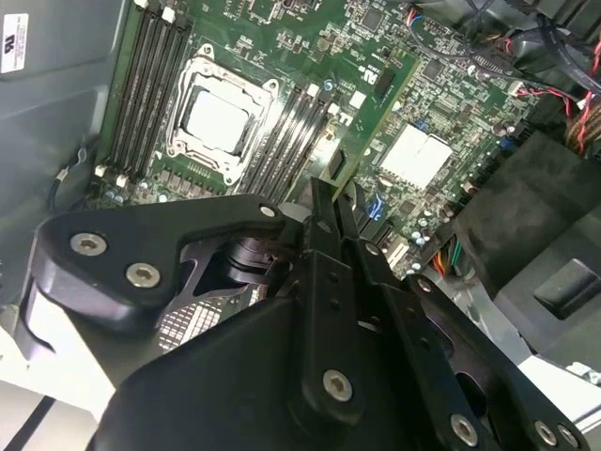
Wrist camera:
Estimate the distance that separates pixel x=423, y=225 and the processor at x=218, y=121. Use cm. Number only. 20.5
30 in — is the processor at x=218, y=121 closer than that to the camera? Yes.
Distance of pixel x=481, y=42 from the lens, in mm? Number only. 266
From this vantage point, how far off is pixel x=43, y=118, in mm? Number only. 243
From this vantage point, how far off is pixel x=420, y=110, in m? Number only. 0.294
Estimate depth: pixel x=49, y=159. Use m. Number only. 0.276
